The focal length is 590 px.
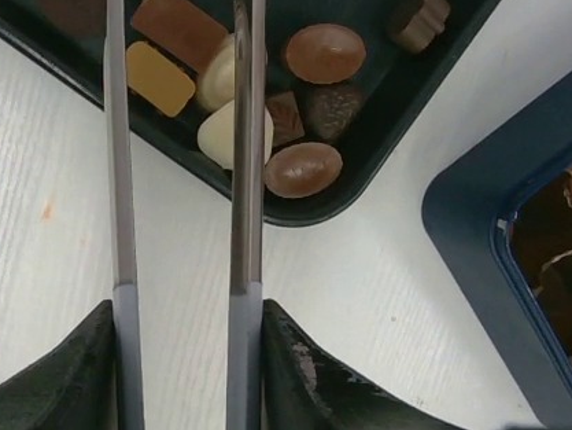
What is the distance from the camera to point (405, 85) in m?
0.278

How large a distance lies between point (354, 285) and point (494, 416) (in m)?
0.123

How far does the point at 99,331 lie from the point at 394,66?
215 millimetres

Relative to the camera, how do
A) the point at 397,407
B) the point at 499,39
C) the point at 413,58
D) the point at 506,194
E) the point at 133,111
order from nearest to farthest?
the point at 397,407 < the point at 133,111 < the point at 506,194 < the point at 413,58 < the point at 499,39

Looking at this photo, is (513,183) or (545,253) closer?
(513,183)

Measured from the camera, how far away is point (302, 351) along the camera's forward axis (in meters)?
0.107

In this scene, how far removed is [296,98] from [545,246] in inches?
5.34

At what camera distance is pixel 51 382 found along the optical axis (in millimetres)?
87

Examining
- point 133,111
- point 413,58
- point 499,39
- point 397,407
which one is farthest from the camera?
point 499,39

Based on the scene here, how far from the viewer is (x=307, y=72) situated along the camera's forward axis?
259mm

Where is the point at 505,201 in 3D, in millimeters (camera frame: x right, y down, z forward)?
(89, -5, 260)

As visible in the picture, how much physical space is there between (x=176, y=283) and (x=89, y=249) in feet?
0.144

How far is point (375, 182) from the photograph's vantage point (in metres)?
0.300

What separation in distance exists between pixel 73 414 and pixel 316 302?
22.8cm

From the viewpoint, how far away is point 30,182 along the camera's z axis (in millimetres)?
245

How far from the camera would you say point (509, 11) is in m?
0.306

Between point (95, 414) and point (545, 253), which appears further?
point (545, 253)

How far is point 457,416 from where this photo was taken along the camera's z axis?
344 mm

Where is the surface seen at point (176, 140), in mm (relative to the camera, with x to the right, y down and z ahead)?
(-46, -31, 242)

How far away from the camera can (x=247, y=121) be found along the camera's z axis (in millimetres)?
135

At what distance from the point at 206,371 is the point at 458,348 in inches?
5.49

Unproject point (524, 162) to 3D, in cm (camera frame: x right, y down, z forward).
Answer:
(10.1, -2.2, 27.3)

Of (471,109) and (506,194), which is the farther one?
(471,109)
